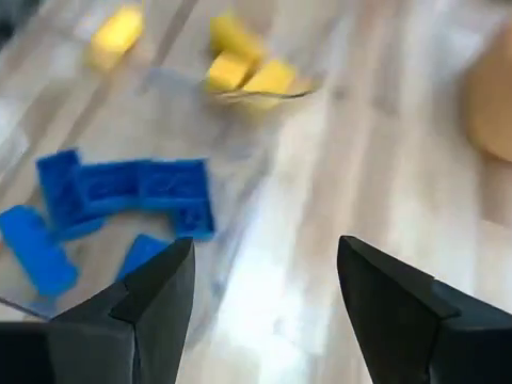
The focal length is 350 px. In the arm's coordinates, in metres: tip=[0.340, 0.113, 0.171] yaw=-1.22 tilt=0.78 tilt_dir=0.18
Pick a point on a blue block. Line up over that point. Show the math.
Blue block: at (50, 270)
Going straight down, the gripper lands at: (208, 304)
Gap right in the image ≈ -0.113 m
Gap up in the image ≈ 0.019 m
Image right, in the arm's axes = (cos(yaw), sin(yaw)) = (cos(-1.22), sin(-1.22)) = (0.344, -0.939)
Image up, in the arm's axes = (-sin(yaw), cos(yaw)) = (0.939, 0.344)
Move = gap right × image right + gap up × image up = -0.113 × (0.344, -0.939) + 0.019 × (0.939, 0.344) = (-0.021, 0.113) m
New position = tip + move = (0.340, 0.113) + (-0.021, 0.113) = (0.319, 0.226) m
Length of the move = √((-0.021)² + 0.113²) = 0.115 m
Lined up to begin with (within 0.02 m)? 0.115 ≥ 0.02, so no
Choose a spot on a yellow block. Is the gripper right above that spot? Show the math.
Yellow block: at (114, 38)
Going straight down, the gripper lands at: (208, 304)
Gap right in the image ≈ -0.094 m
Gap up in the image ≈ 0.221 m
Image right, in the arm's axes = (cos(yaw), sin(yaw)) = (cos(-1.22), sin(-1.22)) = (0.344, -0.939)
Image up, in the arm's axes = (-sin(yaw), cos(yaw)) = (0.939, 0.344)
Move = gap right × image right + gap up × image up = -0.094 × (0.344, -0.939) + 0.221 × (0.939, 0.344) = (0.175, 0.164) m
New position = tip + move = (0.340, 0.113) + (0.175, 0.164) = (0.515, 0.277) m
Length of the move = √(0.175² + 0.164²) = 0.240 m
Lined up (within 0.02 m)? 0.240 ≥ 0.02, so no
